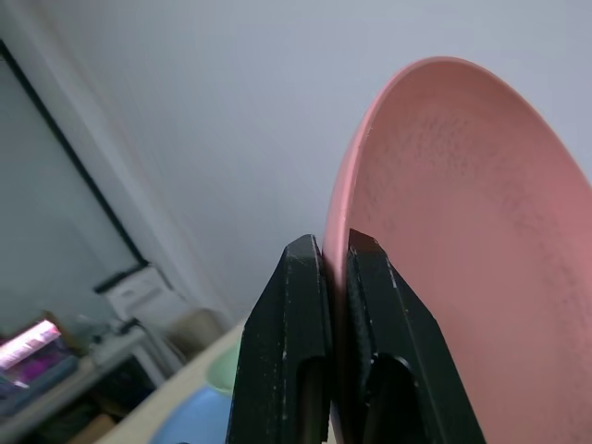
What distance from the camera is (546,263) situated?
179 mm

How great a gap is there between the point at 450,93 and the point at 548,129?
6.6 centimetres

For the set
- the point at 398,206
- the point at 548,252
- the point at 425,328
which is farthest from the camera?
the point at 548,252

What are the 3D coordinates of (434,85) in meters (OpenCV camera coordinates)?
(0.058, -0.055, 0.146)

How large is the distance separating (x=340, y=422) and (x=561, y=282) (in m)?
0.166

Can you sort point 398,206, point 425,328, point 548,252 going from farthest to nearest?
point 548,252 > point 398,206 > point 425,328

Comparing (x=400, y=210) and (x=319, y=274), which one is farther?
(x=400, y=210)

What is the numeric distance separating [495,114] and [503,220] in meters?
0.050

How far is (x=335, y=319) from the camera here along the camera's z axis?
7.2cm

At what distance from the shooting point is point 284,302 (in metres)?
0.066

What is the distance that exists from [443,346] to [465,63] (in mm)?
134

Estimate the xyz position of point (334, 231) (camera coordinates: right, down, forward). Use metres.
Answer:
(0.009, 0.002, 0.080)

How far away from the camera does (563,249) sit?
182 mm

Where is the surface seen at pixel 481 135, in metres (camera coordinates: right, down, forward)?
(0.089, -0.040, 0.168)

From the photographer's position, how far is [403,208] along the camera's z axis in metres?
0.129

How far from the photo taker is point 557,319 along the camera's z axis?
0.169 meters

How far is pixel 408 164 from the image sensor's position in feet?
0.448

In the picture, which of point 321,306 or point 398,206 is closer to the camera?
point 321,306

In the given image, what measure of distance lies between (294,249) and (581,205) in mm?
182

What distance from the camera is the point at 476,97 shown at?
16.3 centimetres

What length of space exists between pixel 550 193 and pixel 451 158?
7.0 centimetres

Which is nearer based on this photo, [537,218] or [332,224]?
[332,224]

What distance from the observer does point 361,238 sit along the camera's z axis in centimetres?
7.9
